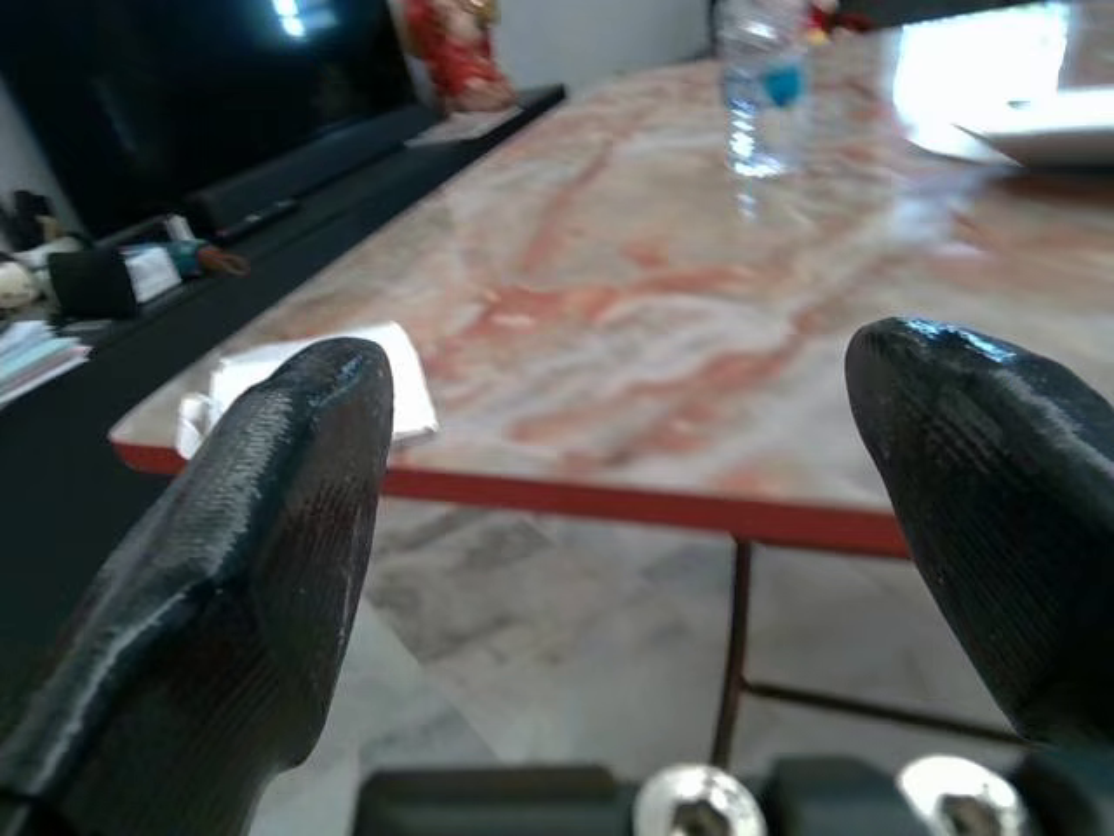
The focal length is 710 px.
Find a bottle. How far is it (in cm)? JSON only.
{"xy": [759, 33], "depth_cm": 42.5}
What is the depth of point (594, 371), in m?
0.30
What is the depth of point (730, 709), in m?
0.73
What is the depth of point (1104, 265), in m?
0.29
